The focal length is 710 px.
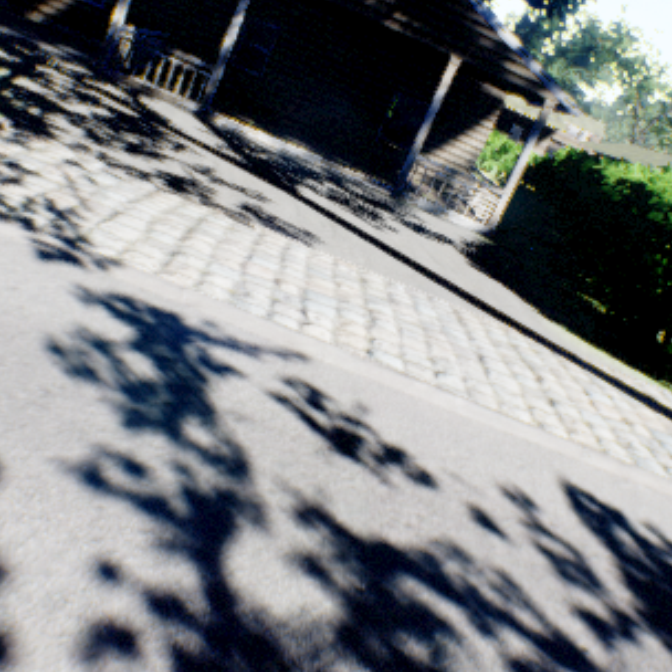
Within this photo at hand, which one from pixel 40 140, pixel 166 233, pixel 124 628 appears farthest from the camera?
pixel 40 140

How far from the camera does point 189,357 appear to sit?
17.5 feet

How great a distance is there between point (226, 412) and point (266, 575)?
1.42m

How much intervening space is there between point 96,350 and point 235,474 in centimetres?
138

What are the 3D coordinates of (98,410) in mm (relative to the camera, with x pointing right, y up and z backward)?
(-1385, -403, -4321)

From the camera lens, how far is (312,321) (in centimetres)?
694

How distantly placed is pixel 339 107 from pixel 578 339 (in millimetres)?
12588

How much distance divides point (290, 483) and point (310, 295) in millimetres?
3360

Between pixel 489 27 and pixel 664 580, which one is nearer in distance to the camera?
pixel 664 580

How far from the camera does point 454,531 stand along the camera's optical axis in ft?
15.5

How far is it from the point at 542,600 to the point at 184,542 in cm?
219

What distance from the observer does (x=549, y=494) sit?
5.73 metres

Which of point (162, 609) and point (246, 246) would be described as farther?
point (246, 246)

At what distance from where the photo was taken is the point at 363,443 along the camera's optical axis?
527 centimetres

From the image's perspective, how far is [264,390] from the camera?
537 centimetres

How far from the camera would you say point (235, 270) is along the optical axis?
732 cm

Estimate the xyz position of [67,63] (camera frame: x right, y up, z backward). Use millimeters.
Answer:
(-6032, 6183, -15445)

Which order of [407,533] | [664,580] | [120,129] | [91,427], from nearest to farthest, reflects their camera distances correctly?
[91,427]
[407,533]
[664,580]
[120,129]

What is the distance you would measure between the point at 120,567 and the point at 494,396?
4559 millimetres

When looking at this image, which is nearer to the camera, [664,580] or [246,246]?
[664,580]

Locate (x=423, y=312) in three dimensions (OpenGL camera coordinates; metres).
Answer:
(1.10, 0.33, -8.78)

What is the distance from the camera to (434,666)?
3619 mm

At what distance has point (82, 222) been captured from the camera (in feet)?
22.6
